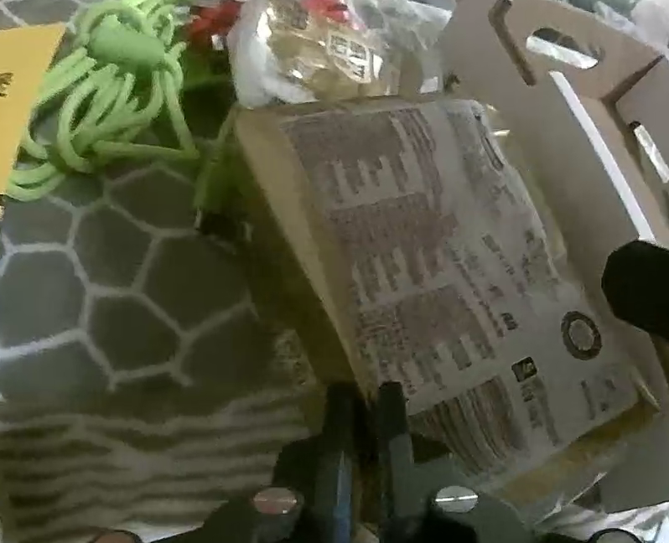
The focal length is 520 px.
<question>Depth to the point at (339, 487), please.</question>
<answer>8.3 centimeters</answer>
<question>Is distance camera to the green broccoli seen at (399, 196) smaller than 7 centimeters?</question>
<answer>no green broccoli visible</answer>
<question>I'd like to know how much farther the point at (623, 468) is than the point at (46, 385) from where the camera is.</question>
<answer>2.8 centimeters</answer>
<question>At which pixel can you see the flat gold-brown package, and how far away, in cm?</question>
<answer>(433, 266), 13.7 centimeters</answer>
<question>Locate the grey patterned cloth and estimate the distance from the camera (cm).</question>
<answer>(132, 266), 15.9 centimeters</answer>
